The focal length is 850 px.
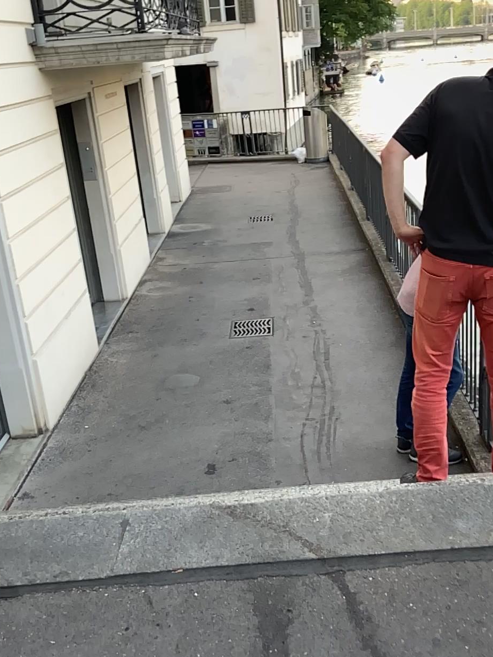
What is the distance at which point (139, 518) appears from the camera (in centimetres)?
252

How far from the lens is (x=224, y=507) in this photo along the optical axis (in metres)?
2.57

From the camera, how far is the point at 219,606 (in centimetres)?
208

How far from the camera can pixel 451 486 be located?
241 centimetres

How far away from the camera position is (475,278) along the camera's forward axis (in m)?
3.06

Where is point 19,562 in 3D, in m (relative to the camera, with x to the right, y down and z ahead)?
(-0.62, 0.64, 2.33)

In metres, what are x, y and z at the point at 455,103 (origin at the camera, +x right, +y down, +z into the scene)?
(0.73, -0.79, 2.99)

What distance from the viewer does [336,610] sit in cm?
202

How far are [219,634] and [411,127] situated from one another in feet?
6.30

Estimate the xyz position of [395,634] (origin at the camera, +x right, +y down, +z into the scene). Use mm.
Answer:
(343, 706, 1914)

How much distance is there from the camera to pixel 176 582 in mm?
2187

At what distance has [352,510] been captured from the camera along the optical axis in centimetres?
238

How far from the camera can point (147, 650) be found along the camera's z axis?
1.95m
